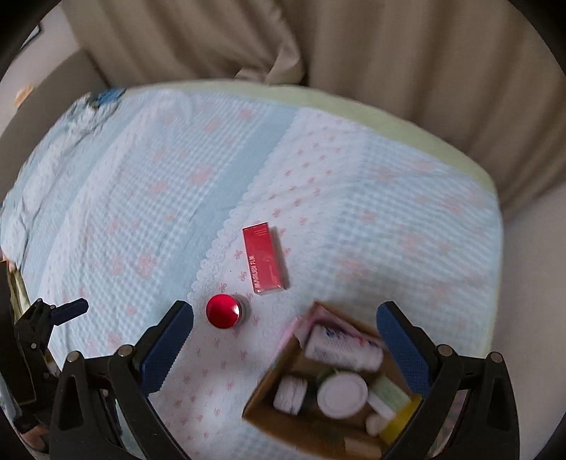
<question>Across, is the red box at pixel (262,257) bigger than 29 mm?
[a] Yes
[b] No</question>
<answer>a</answer>
<question>distance the white lid at pixel (342,395) and the cloth at pixel (148,197)
[a] 515 mm
[b] 337 mm
[c] 220 mm
[d] 787 mm</question>
<answer>a</answer>
